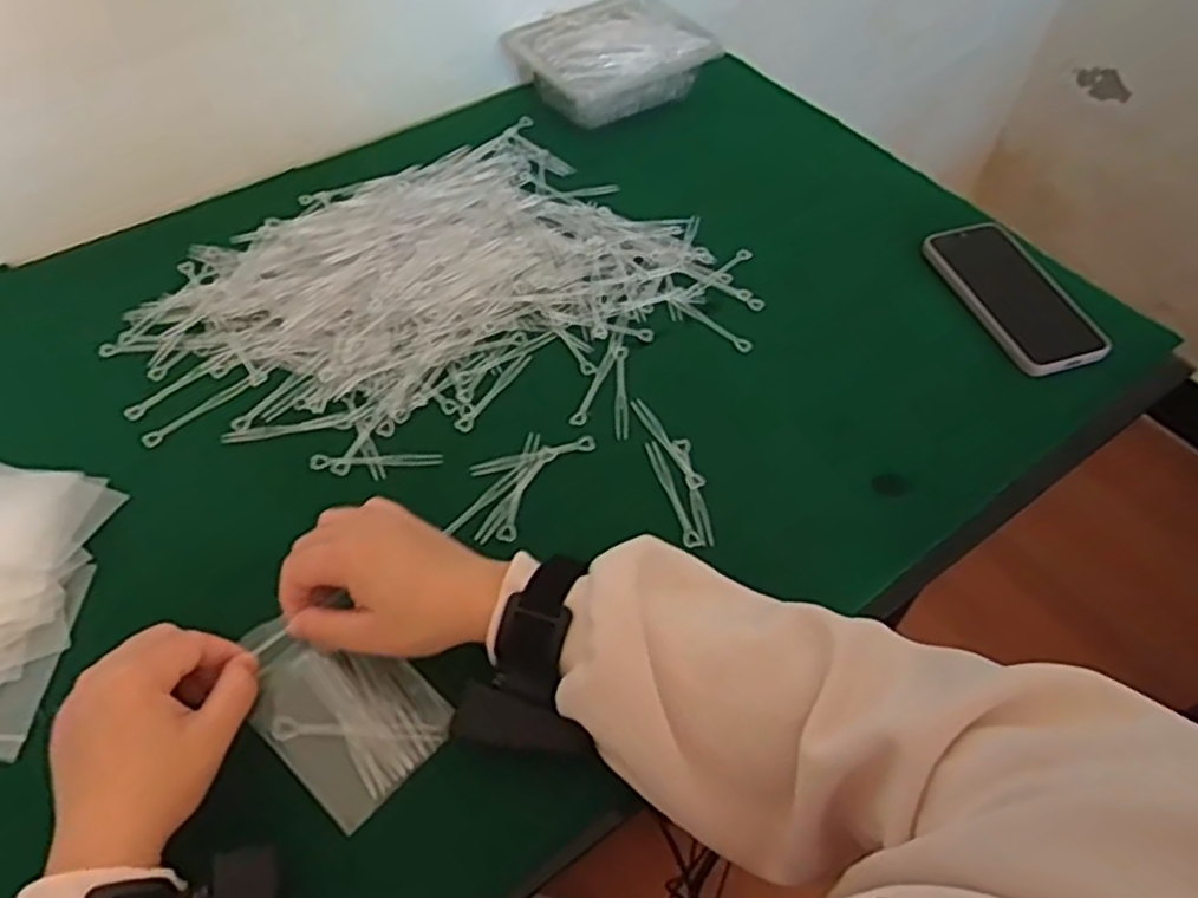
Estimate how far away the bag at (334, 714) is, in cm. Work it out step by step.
Edges: (254, 628), (405, 782)
True size parallel to the image plane ≈ 11.6 cm
Apparent size = √((405 - 254)² + (782 - 628)²) = 216 px
Focal length ≈ 870 px
Distance from the camera = focal length · true size / apparent size = 870 · 11.6 / 216 = 46.7 cm
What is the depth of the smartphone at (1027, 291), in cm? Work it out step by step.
Edges: (948, 230), (1076, 366)
True size parallel to the image plane ≈ 15.1 cm
Apparent size = √((1076 - 948)² + (366 - 230)²) = 187 px
Distance from the camera = focal length · true size / apparent size = 870 · 15.1 / 187 = 70.3 cm
